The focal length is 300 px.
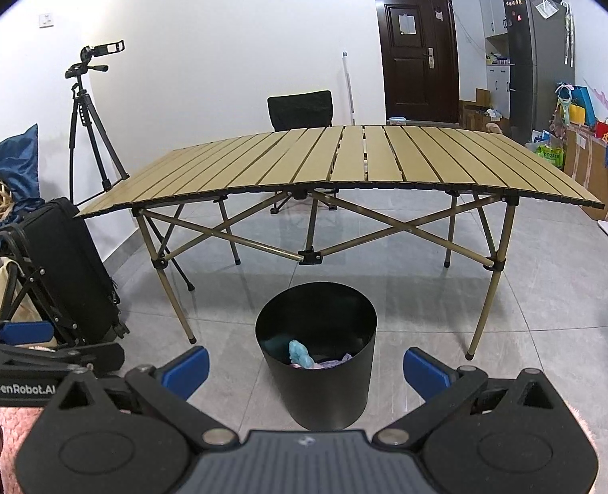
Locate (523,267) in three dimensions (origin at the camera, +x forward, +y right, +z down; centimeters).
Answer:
(94.7, 86.9, 5.7)

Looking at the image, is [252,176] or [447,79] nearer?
[252,176]

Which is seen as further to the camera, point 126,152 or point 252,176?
point 126,152

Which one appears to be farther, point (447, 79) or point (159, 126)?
point (447, 79)

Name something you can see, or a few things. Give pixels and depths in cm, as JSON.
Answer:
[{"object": "black suitcase", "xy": [70, 271], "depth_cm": 69.1}, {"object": "black round bin", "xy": [323, 395], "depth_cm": 47.3}, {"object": "folding slatted table", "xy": [347, 162], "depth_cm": 53.4}]

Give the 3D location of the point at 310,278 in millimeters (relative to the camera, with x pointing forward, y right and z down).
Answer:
(1061, 21, 113)

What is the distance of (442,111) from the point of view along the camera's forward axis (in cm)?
368.1

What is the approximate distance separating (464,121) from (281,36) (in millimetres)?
2976

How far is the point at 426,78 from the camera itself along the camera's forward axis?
11.436ft

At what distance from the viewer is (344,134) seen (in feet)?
2.566

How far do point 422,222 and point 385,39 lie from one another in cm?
412.3

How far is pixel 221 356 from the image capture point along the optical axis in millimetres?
800

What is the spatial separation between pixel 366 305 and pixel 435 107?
13.777ft

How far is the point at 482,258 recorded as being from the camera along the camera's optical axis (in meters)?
0.522

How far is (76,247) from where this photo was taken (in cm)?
71.8

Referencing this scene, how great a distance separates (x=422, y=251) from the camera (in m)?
1.120

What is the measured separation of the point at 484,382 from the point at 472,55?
15.590ft

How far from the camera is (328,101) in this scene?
1.507 metres
